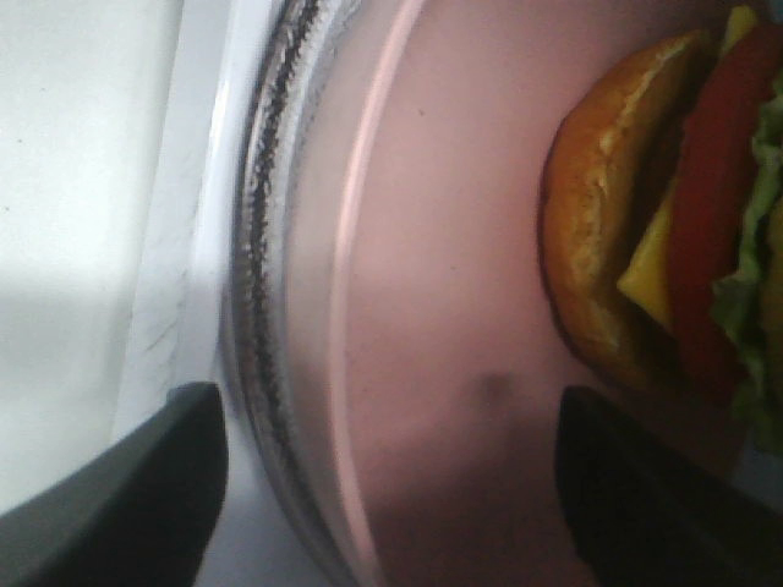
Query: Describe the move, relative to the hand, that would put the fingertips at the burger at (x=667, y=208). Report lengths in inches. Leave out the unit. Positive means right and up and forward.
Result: +2.5, +1.4, +1.2
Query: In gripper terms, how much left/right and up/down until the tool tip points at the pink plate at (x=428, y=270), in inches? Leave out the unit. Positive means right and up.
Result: +0.4, +0.7
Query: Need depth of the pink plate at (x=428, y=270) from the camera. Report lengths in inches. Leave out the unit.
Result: 5.9
